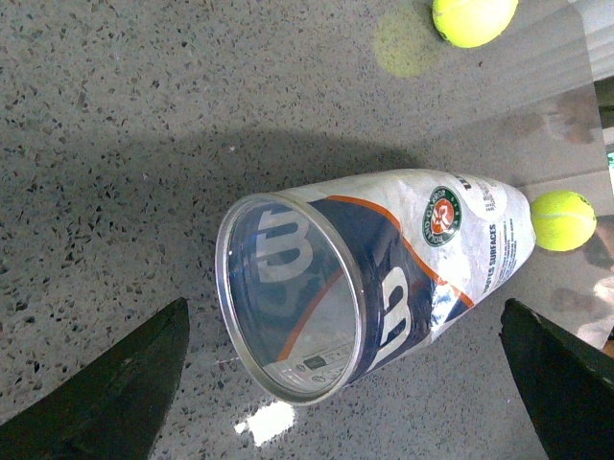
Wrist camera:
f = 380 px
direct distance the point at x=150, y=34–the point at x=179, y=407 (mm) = 147
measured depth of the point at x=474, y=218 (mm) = 192
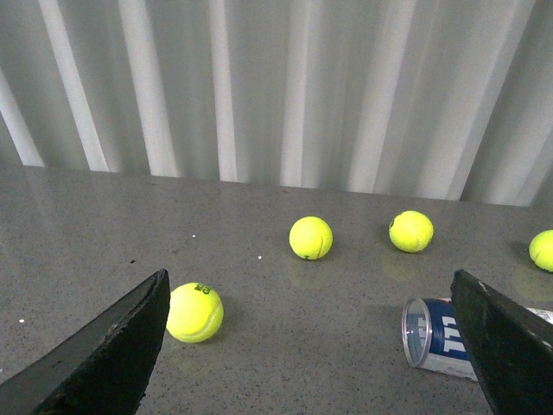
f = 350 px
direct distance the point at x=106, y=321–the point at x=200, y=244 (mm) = 501
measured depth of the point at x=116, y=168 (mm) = 784
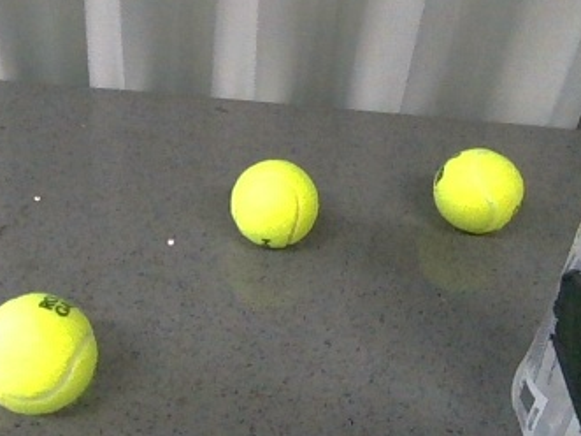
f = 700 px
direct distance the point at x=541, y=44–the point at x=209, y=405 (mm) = 512
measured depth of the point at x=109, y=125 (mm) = 679
